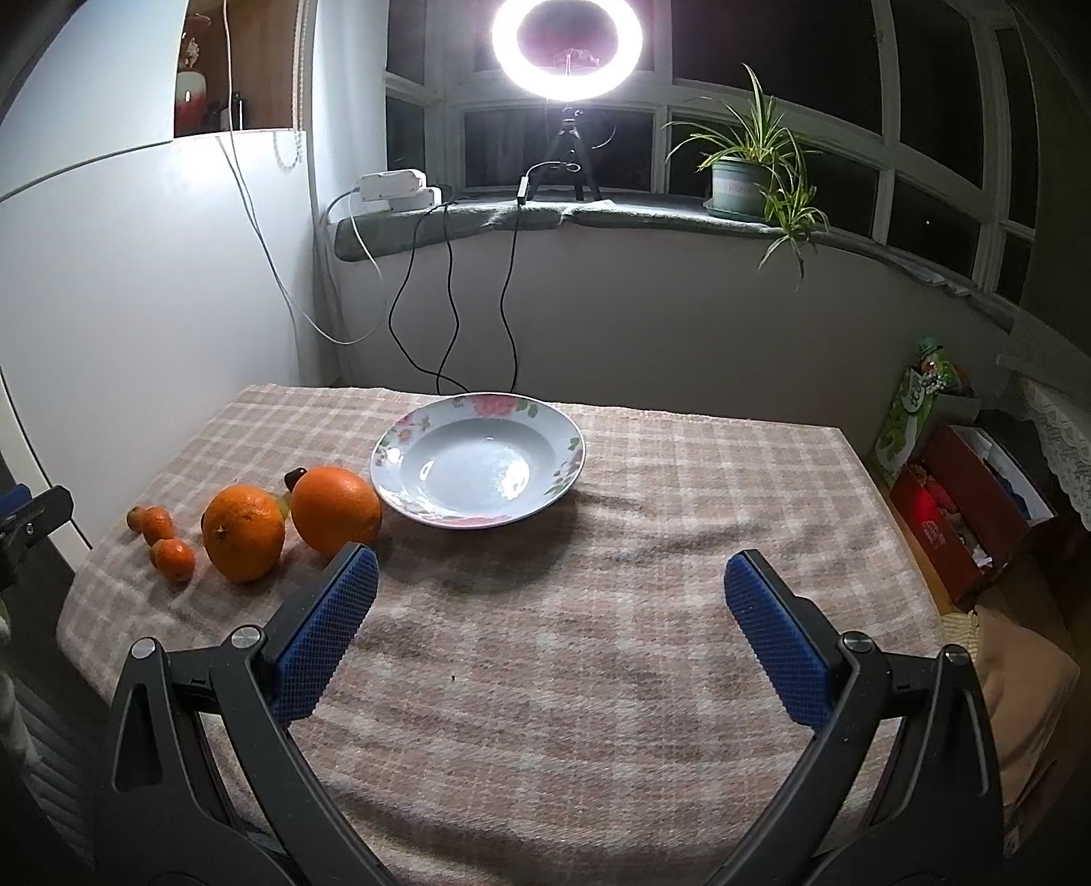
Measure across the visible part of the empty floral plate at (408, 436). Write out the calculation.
Physical span ≈ 17.9 cm
Edge pixels: (369, 461), (586, 461)
Apparent span = 586 - 369 = 217 px
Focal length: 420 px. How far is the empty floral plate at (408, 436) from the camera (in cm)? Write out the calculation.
Distance = focal length * physical span / apparent span = 420 * 17.9 / 217 = 34.6 cm
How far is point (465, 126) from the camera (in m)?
1.140
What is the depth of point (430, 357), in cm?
74.6
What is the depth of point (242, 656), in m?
0.055
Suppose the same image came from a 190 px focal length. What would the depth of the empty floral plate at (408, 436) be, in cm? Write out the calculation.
Distance = focal length * physical span / apparent span = 190 * 17.9 / 217 = 15.7 cm
